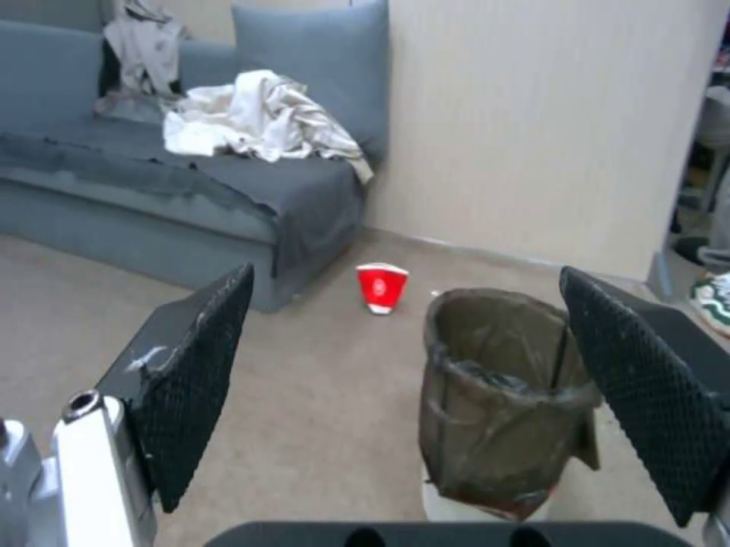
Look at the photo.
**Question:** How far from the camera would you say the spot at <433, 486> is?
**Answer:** around 1.8 feet

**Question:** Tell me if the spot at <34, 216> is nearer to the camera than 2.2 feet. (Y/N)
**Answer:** N

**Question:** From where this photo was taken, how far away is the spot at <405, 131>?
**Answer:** around 5.0 feet

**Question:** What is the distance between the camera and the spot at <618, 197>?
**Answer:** around 4.5 feet

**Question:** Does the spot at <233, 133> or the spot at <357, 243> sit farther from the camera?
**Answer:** the spot at <357, 243>

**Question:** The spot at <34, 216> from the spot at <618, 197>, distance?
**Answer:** around 6.7 feet

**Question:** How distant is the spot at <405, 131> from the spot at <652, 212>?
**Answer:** around 3.1 feet

